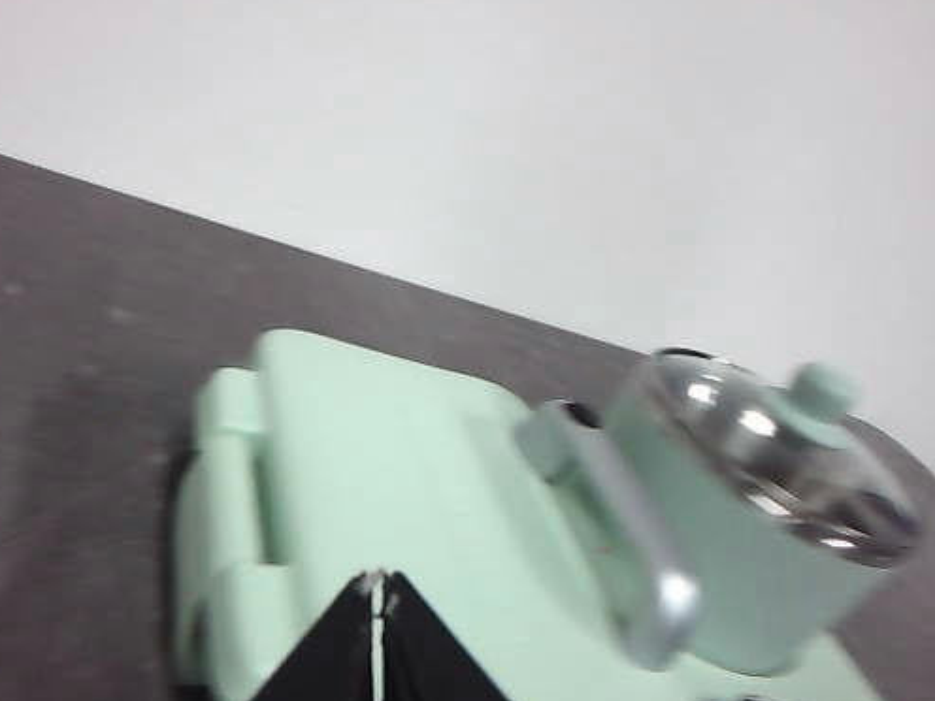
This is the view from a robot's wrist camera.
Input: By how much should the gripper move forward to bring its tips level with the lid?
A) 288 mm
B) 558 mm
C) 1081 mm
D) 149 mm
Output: A
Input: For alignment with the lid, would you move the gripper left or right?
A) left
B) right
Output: B
